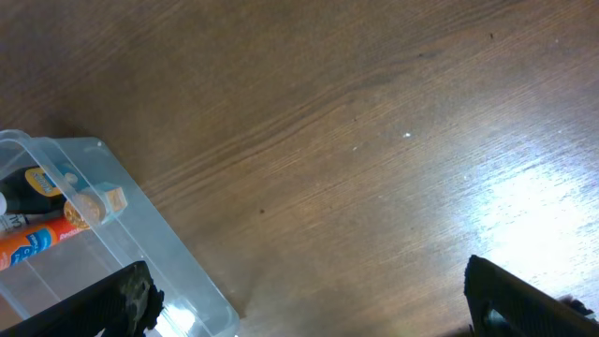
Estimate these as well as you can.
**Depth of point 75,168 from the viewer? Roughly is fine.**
The depth is 30 cm.

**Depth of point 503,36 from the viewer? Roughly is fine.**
The depth is 30 cm.

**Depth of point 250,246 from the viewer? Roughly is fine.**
The depth is 37 cm.

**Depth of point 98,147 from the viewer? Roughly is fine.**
The depth is 35 cm.

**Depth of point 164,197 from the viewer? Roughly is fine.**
The depth is 37 cm.

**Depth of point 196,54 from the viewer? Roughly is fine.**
The depth is 33 cm.

